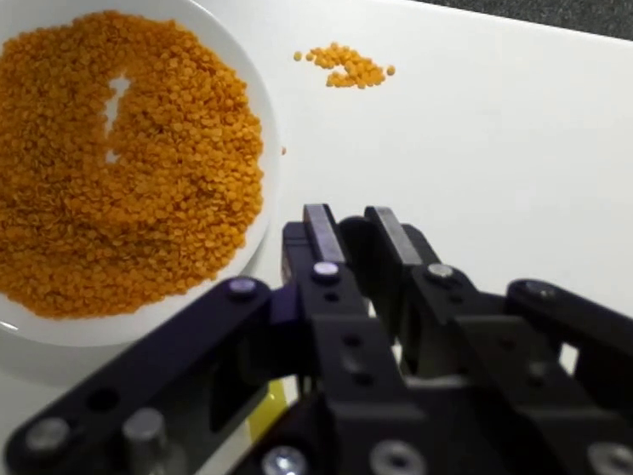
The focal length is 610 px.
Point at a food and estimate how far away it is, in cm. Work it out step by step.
Position in the image: (90, 234)
Endpoints: (10, 298), (199, 41)
Apparent size = √((199 - 10)² + (298 - 41)²) = 319 px
Actual size ≈ 15.3 cm
Distance from the camera = focal length · actual size / apparent size = 610 · 15.3 / 319 = 29.3 cm
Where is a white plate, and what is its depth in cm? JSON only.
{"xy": [44, 4], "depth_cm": 31.1}
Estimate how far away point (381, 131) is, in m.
0.33
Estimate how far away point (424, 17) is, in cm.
34.7
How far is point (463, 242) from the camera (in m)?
0.33
